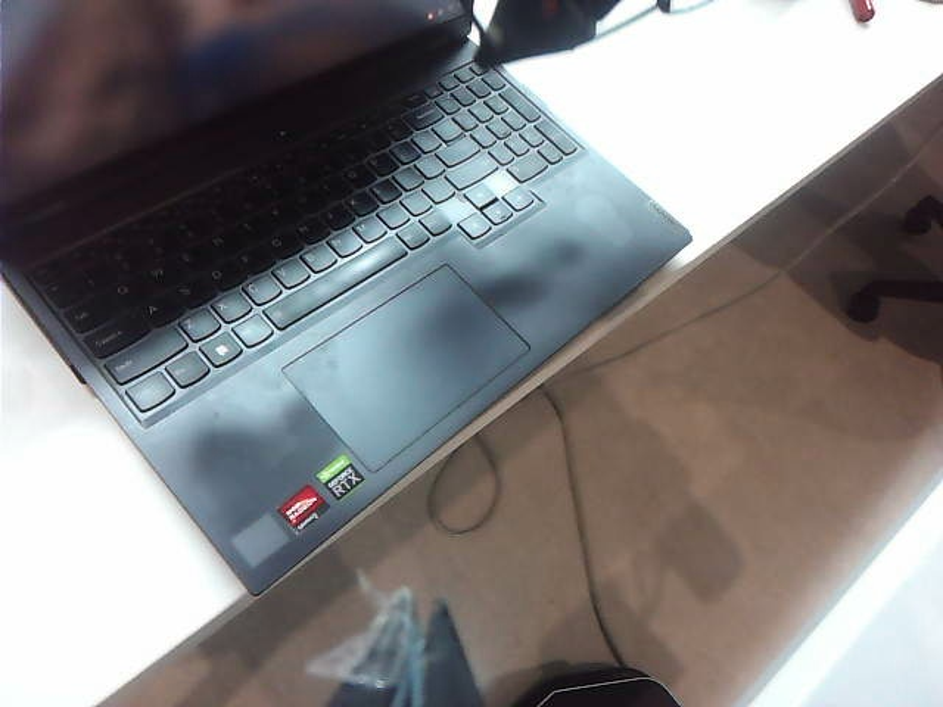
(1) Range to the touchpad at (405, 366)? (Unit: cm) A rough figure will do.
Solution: It's about 37 centimeters away.
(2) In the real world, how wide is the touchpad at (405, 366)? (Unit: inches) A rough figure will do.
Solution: Approximately 3 inches.
